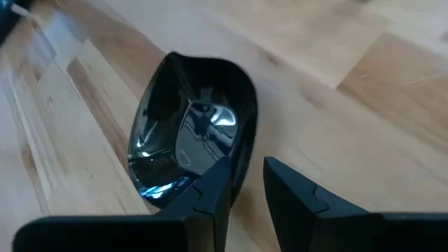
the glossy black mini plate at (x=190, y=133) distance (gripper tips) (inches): 1.9
